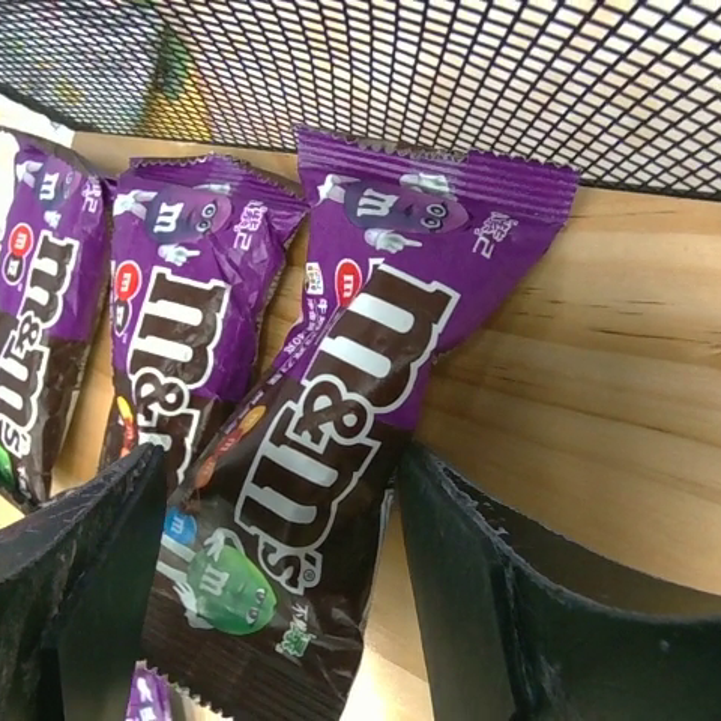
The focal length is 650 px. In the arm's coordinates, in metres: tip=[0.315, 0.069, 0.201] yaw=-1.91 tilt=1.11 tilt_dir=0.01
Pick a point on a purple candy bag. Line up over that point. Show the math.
Purple candy bag: at (44, 293)
Spot straight below the gripper: (282, 454)
Gap right in the picture ≈ -0.089 m
Gap up in the picture ≈ 0.049 m
Picture right, in the arm's axes = (cos(yaw), sin(yaw)) = (cos(-1.91), sin(-1.91)) = (-0.333, -0.943)
Picture up, in the arm's axes = (-sin(yaw), cos(yaw)) = (0.943, -0.333)
Move = gap right × picture right + gap up × picture up = -0.089 × (-0.333, -0.943) + 0.049 × (0.943, -0.333) = (0.076, 0.068) m
Goal = tip + move = (0.315, 0.069) + (0.076, 0.068) = (0.391, 0.137) m
Distance to move = √(0.076² + 0.068²) = 0.102 m
Lined up before moving (within 0.02 m)? 0.102 ≥ 0.02, so no
